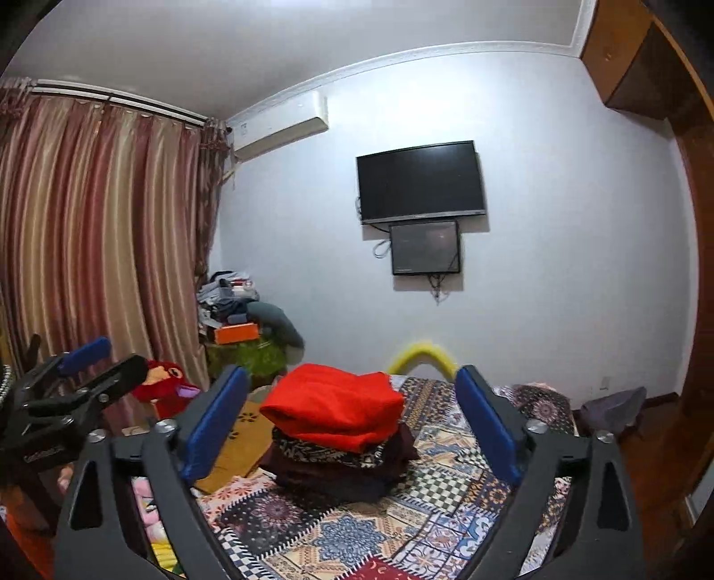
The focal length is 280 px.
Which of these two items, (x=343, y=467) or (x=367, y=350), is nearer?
(x=343, y=467)

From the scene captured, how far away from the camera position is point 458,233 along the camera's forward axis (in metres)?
1.368

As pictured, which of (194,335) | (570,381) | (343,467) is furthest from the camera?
(194,335)

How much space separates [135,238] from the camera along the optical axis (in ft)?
4.577

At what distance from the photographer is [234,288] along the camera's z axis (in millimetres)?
1772

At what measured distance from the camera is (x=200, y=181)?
183.2 cm

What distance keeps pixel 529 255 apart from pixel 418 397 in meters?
1.036

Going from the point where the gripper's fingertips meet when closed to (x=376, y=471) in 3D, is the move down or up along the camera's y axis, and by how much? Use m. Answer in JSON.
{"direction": "down", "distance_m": 0.290}

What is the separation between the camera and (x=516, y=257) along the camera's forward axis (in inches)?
51.23

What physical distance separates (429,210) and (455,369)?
922 millimetres

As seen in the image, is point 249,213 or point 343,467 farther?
point 249,213

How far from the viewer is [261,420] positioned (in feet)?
3.090

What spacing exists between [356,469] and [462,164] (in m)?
1.487

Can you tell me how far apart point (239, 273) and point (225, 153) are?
1.083m

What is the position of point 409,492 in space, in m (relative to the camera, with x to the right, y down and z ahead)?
(0.128, 0.410, 0.460)

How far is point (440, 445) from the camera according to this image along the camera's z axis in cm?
61.3

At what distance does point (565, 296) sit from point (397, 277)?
1.021 meters

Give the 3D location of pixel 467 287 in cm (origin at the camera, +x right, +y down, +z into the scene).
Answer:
(66.7, -5.0, 144.3)

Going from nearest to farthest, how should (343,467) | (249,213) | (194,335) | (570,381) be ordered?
(343,467) < (570,381) < (194,335) < (249,213)

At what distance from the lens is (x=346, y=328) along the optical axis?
5.844ft

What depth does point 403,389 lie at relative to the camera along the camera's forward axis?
87.1 cm

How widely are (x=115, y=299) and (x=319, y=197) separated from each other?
1.504 meters

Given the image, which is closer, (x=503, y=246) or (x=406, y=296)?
(x=503, y=246)

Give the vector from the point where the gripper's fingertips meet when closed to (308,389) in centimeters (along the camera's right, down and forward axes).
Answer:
(-7.2, 12.8, 33.6)

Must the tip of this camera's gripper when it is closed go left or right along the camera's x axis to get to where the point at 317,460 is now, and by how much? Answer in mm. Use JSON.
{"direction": "left", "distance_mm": 58}

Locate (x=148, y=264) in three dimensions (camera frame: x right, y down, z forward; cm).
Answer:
(-129.5, -20.3, 143.7)

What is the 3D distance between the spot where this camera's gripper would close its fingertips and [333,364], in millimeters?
1773
